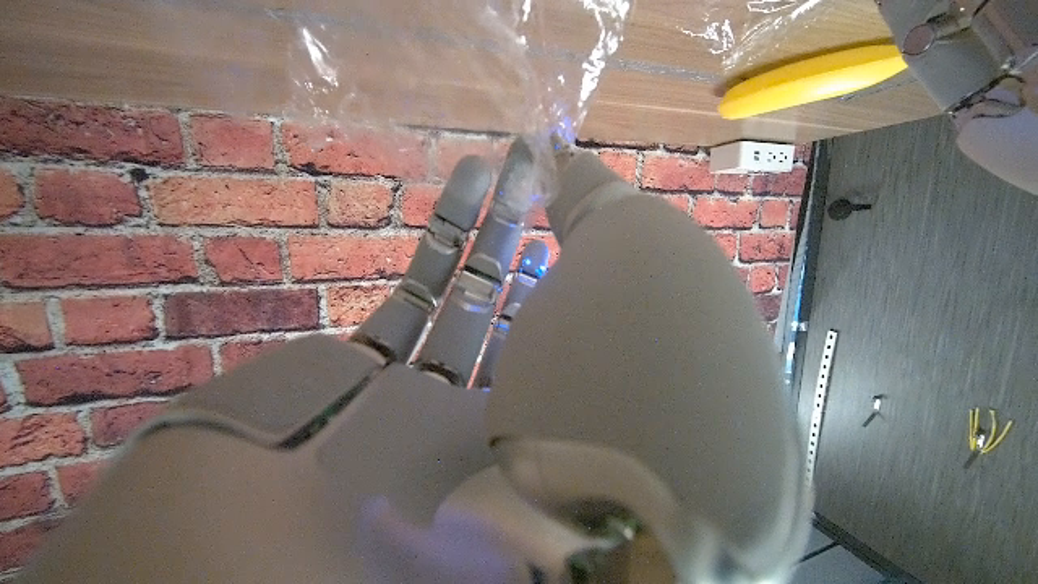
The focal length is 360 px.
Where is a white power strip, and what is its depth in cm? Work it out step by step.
Position in the image: (743, 156)
Endpoints: (711, 157), (792, 157)
Span in pixels = 792 - 711 = 81 px
True span ≈ 14.9 cm
Depth = focal length * true span / span in pixels = 360 * 14.9 / 81 = 66.2 cm
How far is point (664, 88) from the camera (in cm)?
40.2
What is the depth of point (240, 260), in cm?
49.5
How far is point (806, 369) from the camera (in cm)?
184.2
